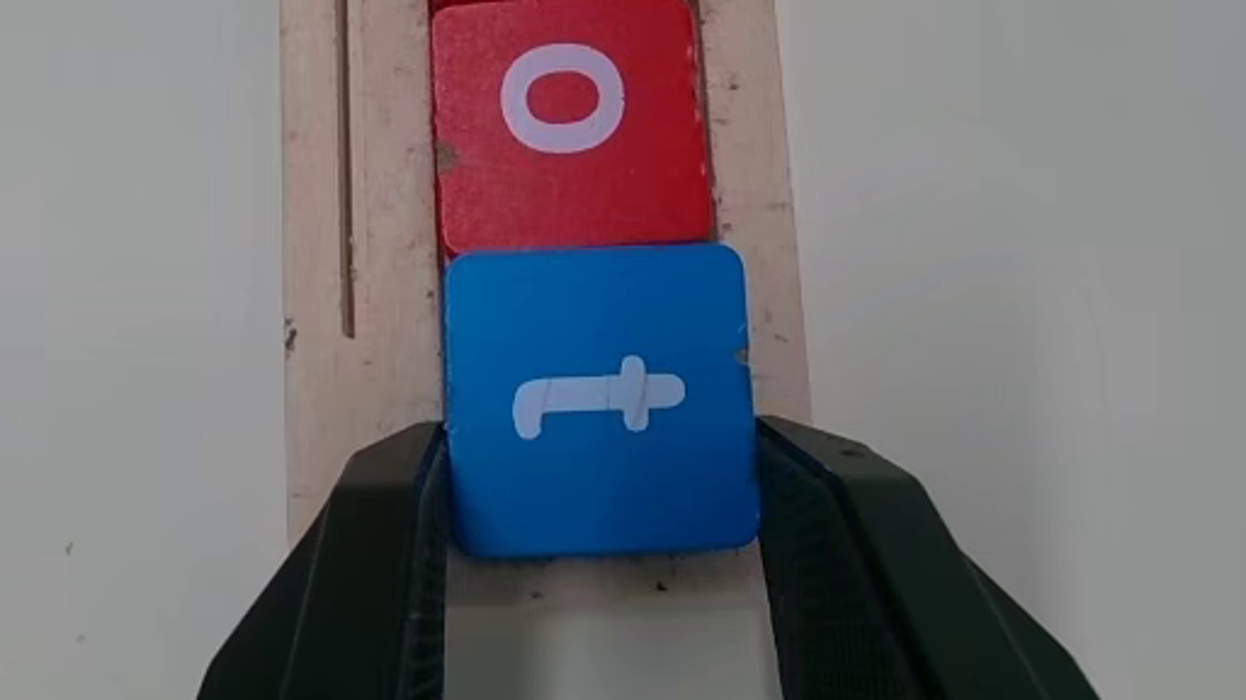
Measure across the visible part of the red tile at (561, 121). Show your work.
Actual span ~ 2.9 cm
Opposite edges: (435, 128), (697, 114)
Span in the image = sqrt((697 - 435)**2 + (128 - 114)**2) = 262 px
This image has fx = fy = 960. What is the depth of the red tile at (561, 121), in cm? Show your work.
Distance = focal length * actual span / span in the image = 960 * 2.9 / 262 = 10.6 cm
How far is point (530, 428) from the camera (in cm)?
9.3
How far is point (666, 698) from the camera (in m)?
0.10
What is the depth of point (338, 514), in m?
0.08
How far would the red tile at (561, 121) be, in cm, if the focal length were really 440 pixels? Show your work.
Distance = focal length * actual span / span in the image = 440 * 2.9 / 262 = 4.9 cm
